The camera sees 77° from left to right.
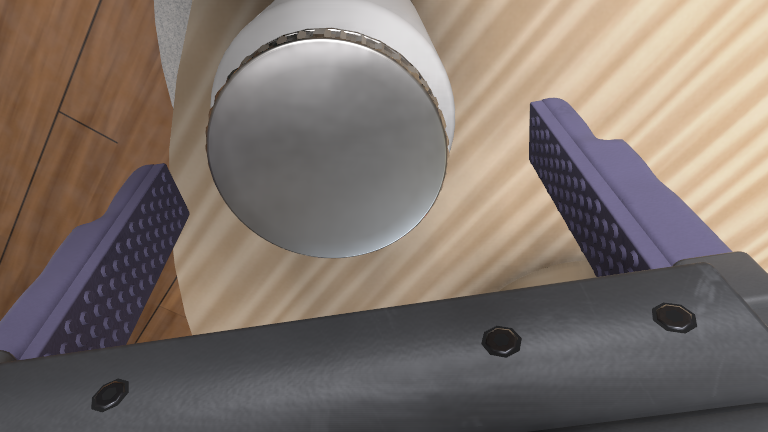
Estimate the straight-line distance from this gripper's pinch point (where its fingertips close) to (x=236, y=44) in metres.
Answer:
0.051

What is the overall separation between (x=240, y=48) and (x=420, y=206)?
2.96 inches

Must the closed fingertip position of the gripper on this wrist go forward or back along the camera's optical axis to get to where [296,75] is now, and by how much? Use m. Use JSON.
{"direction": "back", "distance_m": 0.018}

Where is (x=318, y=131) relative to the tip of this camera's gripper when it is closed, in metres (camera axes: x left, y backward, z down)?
(0.009, 0.010, -0.007)

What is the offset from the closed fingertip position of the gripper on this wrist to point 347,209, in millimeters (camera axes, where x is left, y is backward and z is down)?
(1, -5, 15)

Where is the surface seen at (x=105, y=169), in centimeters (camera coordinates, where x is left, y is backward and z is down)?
(64.2, -112.0, -10.7)

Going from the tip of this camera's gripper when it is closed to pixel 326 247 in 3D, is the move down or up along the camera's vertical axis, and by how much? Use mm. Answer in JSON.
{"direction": "down", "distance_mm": 28}

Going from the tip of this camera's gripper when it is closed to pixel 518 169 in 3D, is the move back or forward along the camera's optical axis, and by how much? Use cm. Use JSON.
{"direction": "forward", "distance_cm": 15.5}

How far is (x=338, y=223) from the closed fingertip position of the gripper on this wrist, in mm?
21

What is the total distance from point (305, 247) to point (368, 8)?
0.258 ft

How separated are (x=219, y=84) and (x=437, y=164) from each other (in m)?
0.075

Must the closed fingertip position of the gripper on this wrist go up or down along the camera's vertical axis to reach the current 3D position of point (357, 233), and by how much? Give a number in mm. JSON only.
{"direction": "down", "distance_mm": 23}

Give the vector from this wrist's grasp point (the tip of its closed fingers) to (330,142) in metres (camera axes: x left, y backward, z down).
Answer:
(0.005, 0.008, -0.004)

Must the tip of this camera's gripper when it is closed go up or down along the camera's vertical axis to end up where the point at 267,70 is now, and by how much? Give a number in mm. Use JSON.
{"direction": "up", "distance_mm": 22}

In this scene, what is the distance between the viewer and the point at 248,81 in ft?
0.438

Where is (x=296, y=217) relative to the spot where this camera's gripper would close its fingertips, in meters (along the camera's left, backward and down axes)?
(0.018, -0.006, 0.018)

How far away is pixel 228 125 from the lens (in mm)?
140

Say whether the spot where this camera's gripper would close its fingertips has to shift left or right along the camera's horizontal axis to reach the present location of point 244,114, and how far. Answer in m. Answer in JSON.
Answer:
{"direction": "left", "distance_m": 0.029}

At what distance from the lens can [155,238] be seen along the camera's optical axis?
136mm

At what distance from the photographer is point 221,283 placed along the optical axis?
349mm
